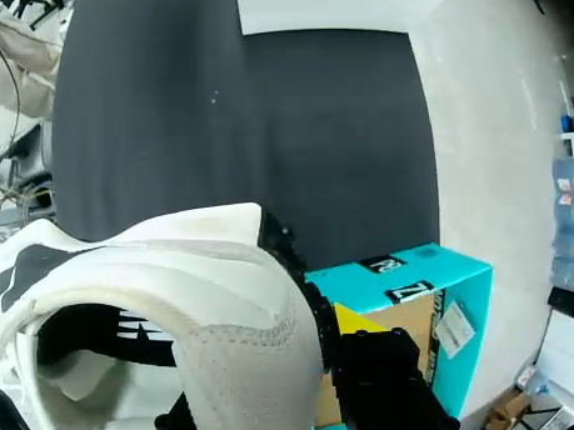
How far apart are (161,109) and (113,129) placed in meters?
0.097

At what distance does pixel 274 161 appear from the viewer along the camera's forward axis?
38.9cm

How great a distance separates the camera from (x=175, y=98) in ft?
1.190

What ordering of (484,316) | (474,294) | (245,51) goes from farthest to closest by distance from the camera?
1. (245,51)
2. (474,294)
3. (484,316)

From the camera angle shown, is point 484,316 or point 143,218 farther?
point 143,218

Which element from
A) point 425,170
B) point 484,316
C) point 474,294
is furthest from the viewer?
point 425,170

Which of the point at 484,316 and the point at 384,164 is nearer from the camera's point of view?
the point at 484,316

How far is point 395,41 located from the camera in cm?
37.9

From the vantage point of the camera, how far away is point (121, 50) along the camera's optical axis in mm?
340

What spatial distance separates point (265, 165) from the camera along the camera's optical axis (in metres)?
0.388

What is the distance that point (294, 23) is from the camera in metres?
0.341

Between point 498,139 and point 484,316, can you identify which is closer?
point 484,316

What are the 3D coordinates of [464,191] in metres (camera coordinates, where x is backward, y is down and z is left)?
(-0.417, -0.043, -0.332)

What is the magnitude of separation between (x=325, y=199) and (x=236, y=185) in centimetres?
13.6

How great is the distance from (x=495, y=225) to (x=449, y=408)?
1.302 feet

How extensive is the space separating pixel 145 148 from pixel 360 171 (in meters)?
0.344

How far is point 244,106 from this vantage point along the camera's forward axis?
0.375 meters

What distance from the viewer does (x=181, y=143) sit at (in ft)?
1.223

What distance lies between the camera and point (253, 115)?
0.378 metres

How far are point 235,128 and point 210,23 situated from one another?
0.205 meters

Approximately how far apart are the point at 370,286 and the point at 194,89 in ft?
1.259

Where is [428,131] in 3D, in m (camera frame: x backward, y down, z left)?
(-0.405, -0.148, -0.247)

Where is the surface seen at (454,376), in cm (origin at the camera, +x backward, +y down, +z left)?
(-35.0, 30.6, -30.2)
